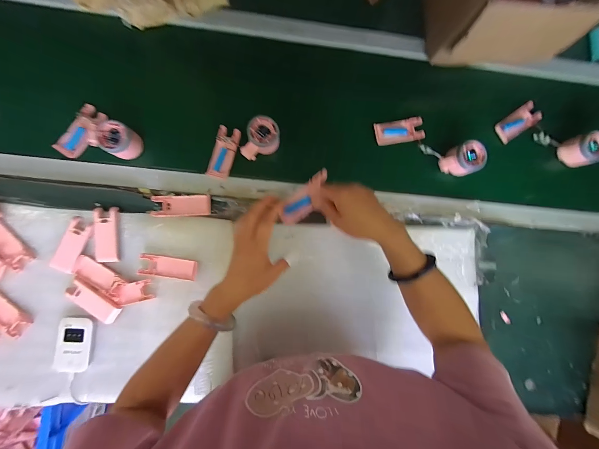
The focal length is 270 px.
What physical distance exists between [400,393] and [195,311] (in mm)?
277

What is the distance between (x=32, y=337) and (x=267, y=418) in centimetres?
53.0

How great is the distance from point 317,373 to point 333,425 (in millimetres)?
63

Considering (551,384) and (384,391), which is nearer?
(384,391)

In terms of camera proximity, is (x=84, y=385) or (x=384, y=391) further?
(x=84, y=385)

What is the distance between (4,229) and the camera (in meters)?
0.489

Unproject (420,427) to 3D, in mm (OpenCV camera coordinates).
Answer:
(107, 179, 235)

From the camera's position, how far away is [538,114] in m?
0.577

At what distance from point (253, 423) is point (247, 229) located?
223 mm

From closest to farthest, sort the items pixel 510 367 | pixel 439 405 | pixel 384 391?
pixel 439 405, pixel 384 391, pixel 510 367

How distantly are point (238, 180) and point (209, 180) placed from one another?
0.056 metres

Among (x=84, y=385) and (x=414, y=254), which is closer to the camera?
(x=414, y=254)

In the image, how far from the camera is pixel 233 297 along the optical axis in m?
0.368

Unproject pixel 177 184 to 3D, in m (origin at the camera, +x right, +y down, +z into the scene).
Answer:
(-0.241, -0.080, 0.522)

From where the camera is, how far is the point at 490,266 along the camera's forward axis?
1.873 ft

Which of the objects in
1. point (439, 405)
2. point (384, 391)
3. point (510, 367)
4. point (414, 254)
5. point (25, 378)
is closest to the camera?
point (439, 405)

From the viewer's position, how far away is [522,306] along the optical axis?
0.574 metres

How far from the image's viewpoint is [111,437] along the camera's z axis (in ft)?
0.851

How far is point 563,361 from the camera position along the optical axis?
58.6cm

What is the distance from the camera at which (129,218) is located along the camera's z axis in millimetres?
507

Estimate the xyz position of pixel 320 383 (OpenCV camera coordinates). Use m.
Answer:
(0.023, 0.181, 0.303)

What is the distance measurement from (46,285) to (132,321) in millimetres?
180

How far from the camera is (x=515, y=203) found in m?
0.628
